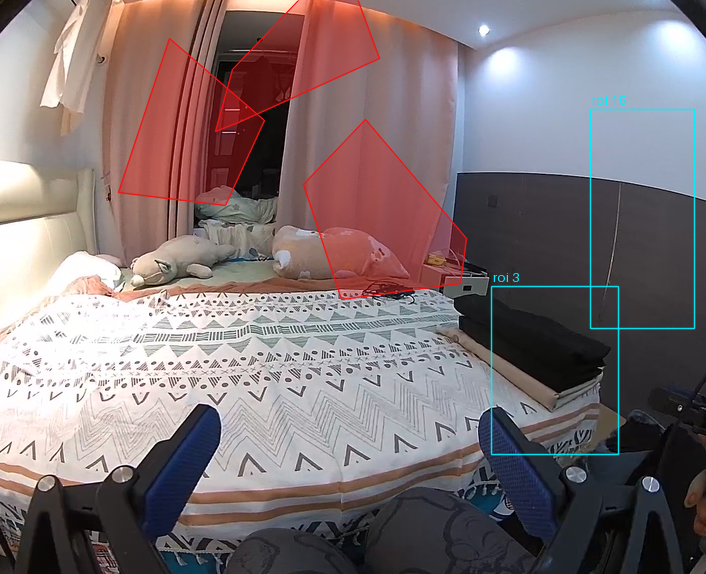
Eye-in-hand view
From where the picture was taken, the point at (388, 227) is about 2.0 m away.
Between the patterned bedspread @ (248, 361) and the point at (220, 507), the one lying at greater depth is the patterned bedspread @ (248, 361).
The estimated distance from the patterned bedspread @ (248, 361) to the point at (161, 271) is 0.8 m.
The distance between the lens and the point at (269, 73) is 1.9 m.
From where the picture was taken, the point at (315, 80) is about 1.6 m away.
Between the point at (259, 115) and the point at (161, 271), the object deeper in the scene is the point at (259, 115).
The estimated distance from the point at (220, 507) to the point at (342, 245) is 1.3 m.
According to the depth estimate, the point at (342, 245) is 1.5 m from the camera.
